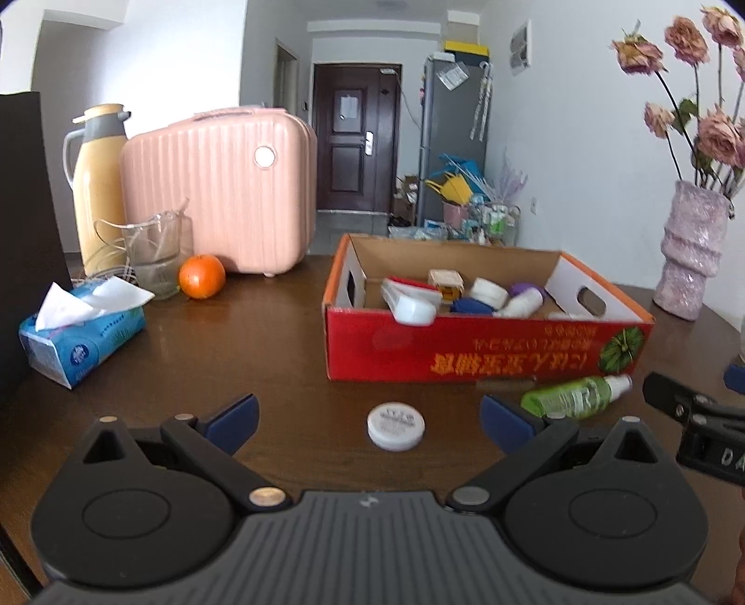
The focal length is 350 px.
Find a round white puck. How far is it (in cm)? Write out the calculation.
Location: (394, 425)
Edge pixels: (368, 427), (424, 427)
Size in the image = 424 - 368 = 56 px
Actual size: about 4.0 cm
Distance from the camera = focal length * actual size / size in the image = 350 * 4.0 / 56 = 25.0 cm
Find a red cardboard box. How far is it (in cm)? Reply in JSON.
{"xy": [368, 347], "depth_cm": 27.6}
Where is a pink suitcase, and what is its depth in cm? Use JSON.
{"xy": [241, 164], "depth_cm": 41.1}
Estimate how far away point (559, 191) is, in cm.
140.2
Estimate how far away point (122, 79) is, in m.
2.00
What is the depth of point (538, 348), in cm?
27.6
